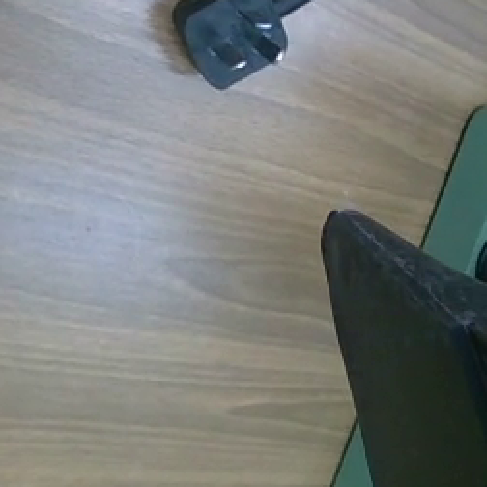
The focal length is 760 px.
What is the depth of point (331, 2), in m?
0.316
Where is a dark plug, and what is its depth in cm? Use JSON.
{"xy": [229, 24], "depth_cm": 27.4}
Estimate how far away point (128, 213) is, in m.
0.306
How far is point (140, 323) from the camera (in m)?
0.325
